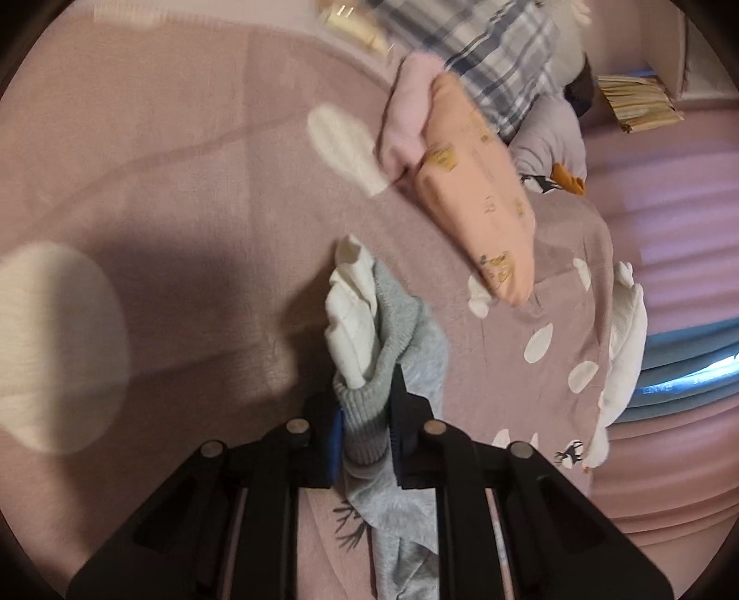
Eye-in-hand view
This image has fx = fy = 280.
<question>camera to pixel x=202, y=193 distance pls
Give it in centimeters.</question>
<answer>9.8 centimeters</answer>
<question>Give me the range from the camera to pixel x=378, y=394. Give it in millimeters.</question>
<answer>99 millimeters</answer>
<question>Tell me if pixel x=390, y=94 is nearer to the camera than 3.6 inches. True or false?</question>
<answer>false</answer>
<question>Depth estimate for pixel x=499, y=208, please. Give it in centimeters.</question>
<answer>21.9 centimeters</answer>
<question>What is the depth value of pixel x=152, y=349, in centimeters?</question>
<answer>7.8 centimeters</answer>
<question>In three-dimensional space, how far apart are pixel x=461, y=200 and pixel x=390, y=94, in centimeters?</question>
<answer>14.3 centimeters</answer>
